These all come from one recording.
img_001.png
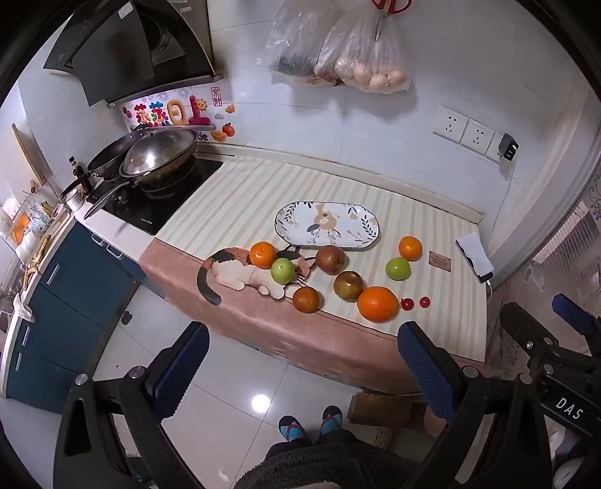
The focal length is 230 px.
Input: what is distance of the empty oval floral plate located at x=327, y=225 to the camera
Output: 62.8 centimetres.
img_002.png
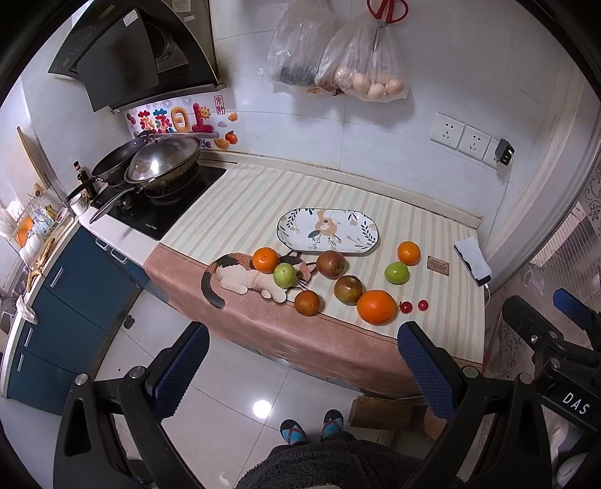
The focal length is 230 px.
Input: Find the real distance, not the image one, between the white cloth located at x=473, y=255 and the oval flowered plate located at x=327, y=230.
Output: 47.5 centimetres.
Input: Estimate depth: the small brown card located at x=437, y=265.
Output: 58.4 centimetres.
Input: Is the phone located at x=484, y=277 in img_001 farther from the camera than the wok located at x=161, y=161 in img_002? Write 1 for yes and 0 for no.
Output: 0
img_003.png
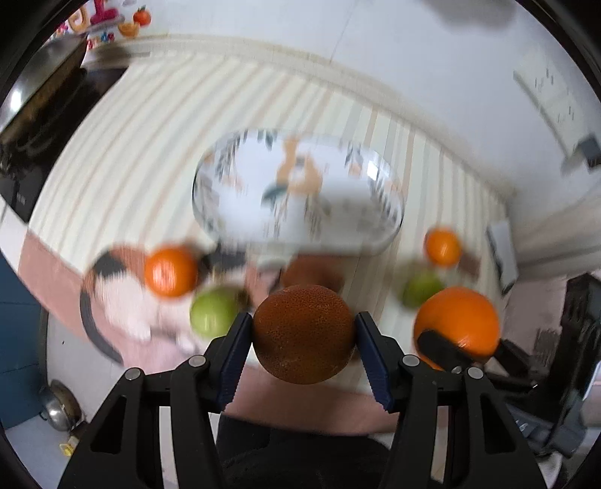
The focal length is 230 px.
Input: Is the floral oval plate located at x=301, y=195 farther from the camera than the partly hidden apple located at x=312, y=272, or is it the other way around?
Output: The floral oval plate.
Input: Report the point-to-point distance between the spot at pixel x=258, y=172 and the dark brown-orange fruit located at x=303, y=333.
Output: 24.2 centimetres.
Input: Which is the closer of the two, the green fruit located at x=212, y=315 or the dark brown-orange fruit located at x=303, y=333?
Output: The dark brown-orange fruit.
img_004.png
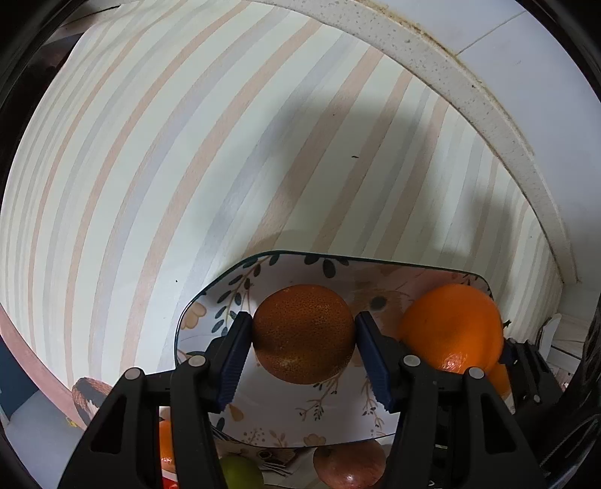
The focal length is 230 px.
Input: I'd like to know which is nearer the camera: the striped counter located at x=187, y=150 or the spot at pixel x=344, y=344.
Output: The spot at pixel x=344, y=344.
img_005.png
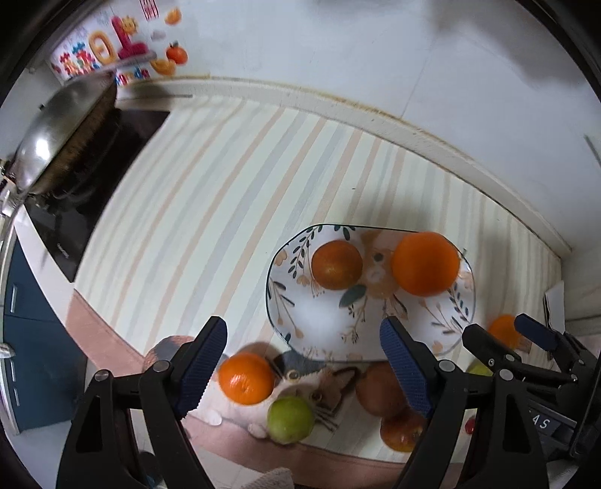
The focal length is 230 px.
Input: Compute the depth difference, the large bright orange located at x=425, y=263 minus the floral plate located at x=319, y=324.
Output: -5.1 centimetres.
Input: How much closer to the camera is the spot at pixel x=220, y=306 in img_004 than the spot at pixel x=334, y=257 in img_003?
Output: 16.6 centimetres.
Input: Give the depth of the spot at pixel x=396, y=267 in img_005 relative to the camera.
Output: 23.9 centimetres.
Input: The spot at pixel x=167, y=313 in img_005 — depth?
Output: 26.9 centimetres.
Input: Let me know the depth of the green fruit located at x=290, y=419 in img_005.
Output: 19.2 centimetres.
